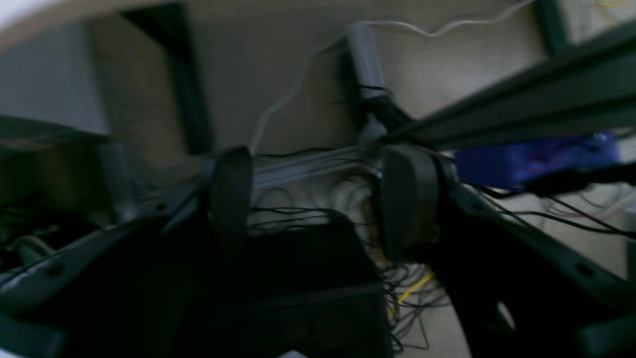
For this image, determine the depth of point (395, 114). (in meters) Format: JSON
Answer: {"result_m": 0.741}
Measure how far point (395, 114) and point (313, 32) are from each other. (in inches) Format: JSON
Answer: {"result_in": 15.7}
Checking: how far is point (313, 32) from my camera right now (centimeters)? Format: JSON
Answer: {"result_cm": 88.5}
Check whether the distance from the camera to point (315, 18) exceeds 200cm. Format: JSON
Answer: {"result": false}
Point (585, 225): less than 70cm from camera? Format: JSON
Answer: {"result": false}
